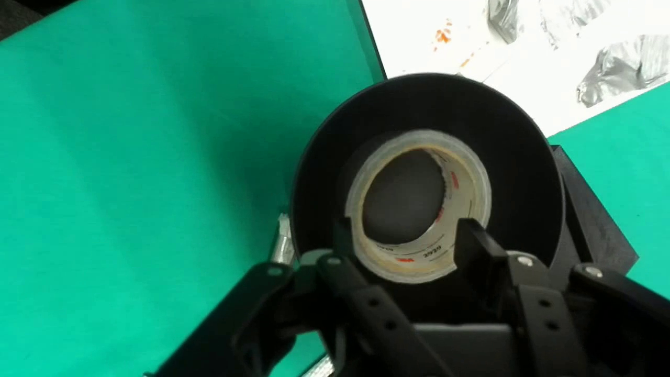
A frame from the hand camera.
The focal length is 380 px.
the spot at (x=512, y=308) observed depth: 0.106 m
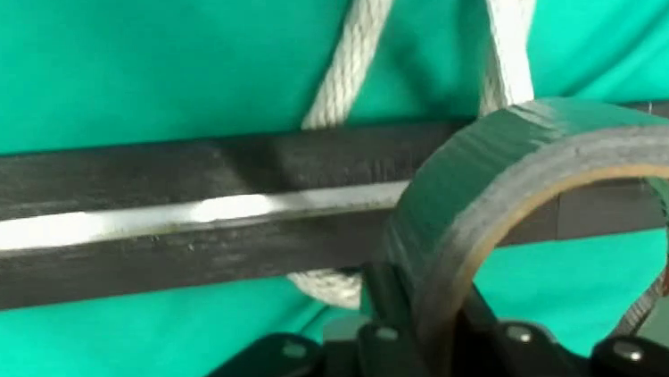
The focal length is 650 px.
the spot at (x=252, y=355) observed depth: 0.117 m
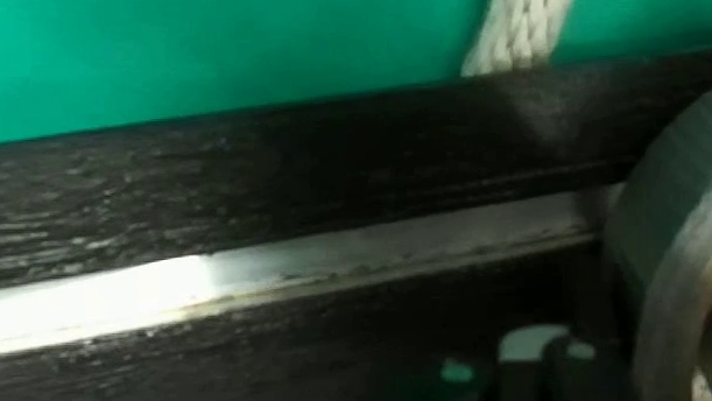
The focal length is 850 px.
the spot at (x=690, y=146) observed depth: 0.154 m
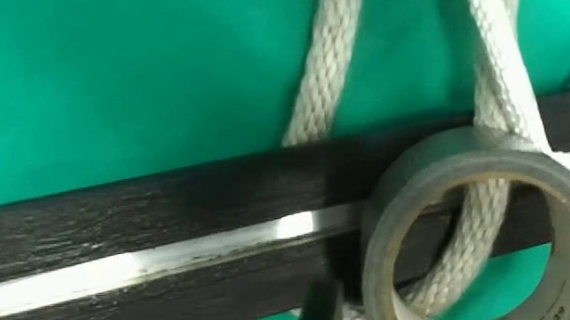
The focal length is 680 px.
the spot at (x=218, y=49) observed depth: 0.298 m
